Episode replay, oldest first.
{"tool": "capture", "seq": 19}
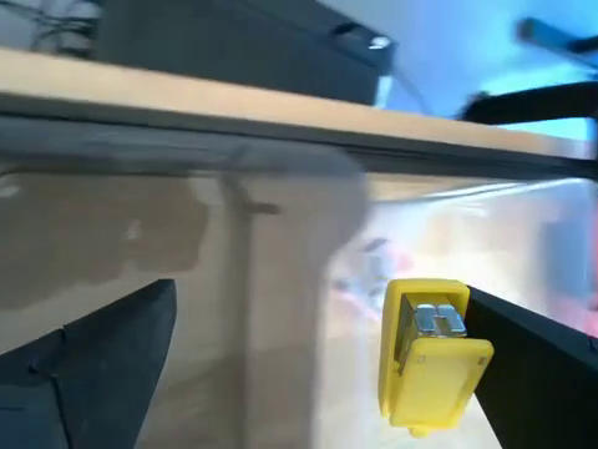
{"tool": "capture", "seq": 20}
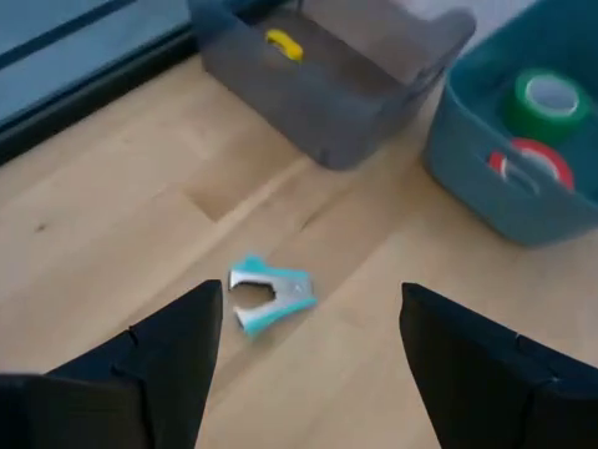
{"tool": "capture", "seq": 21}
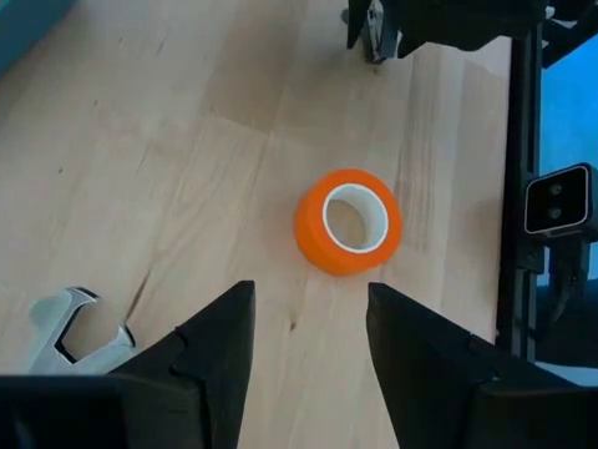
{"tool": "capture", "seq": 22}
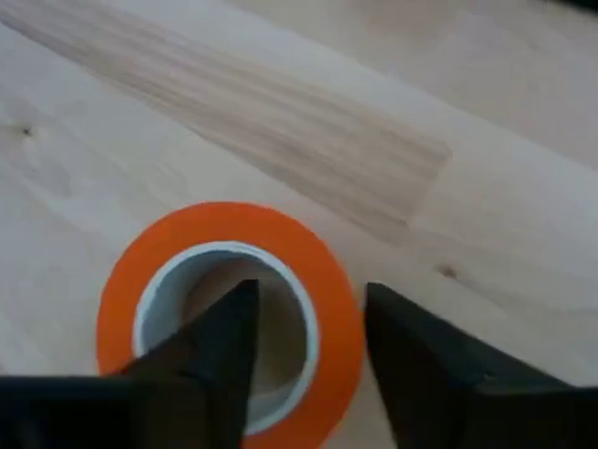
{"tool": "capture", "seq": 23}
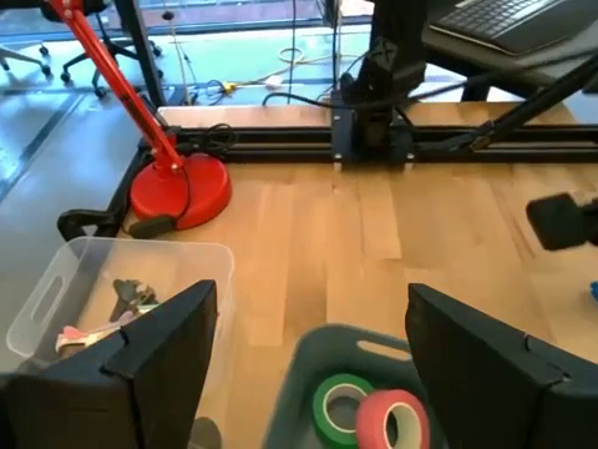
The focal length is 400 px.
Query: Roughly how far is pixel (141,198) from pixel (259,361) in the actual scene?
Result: The distance separating pixel (141,198) and pixel (259,361) is roughly 292 millimeters.
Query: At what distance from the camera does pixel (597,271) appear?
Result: Relative to the camera, pixel (597,271) sits at a depth of 491 millimeters.
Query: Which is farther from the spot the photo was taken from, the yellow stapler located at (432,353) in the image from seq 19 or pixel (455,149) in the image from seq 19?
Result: In terms of distance to the camera, between the yellow stapler located at (432,353) in the image from seq 19 and pixel (455,149) in the image from seq 19 the larger belongs to pixel (455,149) in the image from seq 19.
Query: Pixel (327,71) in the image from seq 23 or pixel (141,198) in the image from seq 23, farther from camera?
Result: In terms of distance to the camera, between pixel (327,71) in the image from seq 23 and pixel (141,198) in the image from seq 23 the larger belongs to pixel (327,71) in the image from seq 23.
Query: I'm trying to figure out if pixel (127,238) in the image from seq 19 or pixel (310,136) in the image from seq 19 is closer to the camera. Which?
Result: Of pixel (127,238) in the image from seq 19 and pixel (310,136) in the image from seq 19, the shallower in depth is pixel (127,238) in the image from seq 19.
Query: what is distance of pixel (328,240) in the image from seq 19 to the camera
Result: The range from the camera to pixel (328,240) in the image from seq 19 is 230 millimeters.
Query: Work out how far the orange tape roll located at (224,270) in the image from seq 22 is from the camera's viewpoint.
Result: The image puts the orange tape roll located at (224,270) in the image from seq 22 at a depth of 106 millimeters.
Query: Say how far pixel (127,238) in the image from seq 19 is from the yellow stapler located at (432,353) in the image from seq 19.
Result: The segment joining pixel (127,238) in the image from seq 19 and the yellow stapler located at (432,353) in the image from seq 19 has a length of 138 millimeters.
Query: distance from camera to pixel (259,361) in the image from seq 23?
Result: The distance from the camera to pixel (259,361) in the image from seq 23 is 416 millimeters.
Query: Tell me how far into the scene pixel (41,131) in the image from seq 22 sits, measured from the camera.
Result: Measured from the camera, pixel (41,131) in the image from seq 22 is 123 millimeters away.
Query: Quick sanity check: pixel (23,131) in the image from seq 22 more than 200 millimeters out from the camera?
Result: nope
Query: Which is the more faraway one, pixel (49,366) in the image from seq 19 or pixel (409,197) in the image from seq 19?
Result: Checking pixel (49,366) in the image from seq 19 against pixel (409,197) in the image from seq 19, the farther from the camera turns out to be pixel (409,197) in the image from seq 19.
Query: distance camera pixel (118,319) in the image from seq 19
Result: The camera sees pixel (118,319) in the image from seq 19 at a depth of 77 millimeters.
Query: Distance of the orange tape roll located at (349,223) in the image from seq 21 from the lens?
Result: From the look of it, the orange tape roll located at (349,223) in the image from seq 21 is 262 millimeters from the camera.
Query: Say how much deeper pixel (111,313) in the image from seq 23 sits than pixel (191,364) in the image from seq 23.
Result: The offset in depth of pixel (111,313) in the image from seq 23 relative to pixel (191,364) in the image from seq 23 is 369 millimeters.
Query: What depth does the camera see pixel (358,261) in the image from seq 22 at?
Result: From the lens, pixel (358,261) in the image from seq 22 is about 106 millimeters away.
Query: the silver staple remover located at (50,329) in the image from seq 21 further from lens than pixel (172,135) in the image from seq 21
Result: nope
